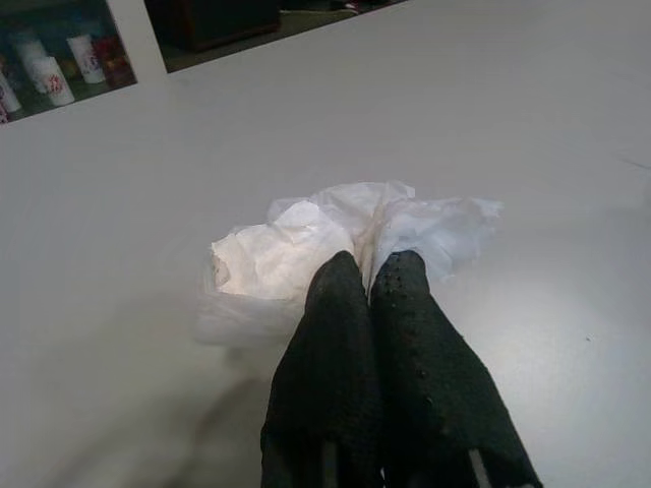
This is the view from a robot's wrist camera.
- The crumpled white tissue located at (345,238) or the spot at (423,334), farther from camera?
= crumpled white tissue located at (345,238)
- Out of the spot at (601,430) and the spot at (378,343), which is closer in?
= spot at (378,343)
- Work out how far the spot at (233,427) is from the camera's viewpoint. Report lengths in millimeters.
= 150
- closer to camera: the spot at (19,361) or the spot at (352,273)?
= spot at (352,273)
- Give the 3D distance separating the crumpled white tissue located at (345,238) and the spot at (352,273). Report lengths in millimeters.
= 39
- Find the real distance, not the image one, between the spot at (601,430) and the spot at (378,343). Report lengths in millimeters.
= 108
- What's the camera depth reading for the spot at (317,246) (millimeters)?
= 121
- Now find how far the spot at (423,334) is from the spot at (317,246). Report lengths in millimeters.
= 60
